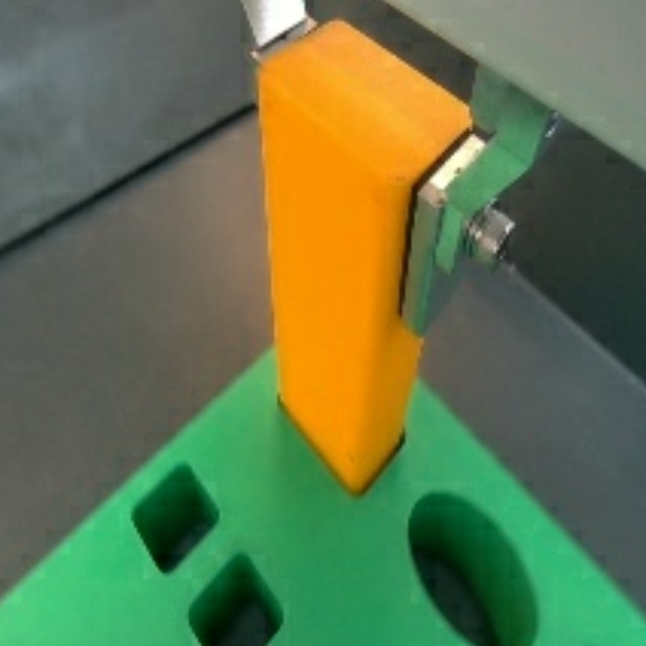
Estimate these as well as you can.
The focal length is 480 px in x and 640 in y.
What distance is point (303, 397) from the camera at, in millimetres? around 189 millimetres
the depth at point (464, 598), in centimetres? around 21.9 centimetres
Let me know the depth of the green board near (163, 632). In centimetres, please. around 16.6 centimetres
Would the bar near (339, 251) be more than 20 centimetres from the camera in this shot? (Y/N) N
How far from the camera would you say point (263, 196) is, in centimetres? around 36.2 centimetres
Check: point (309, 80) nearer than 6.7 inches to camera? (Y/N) Y
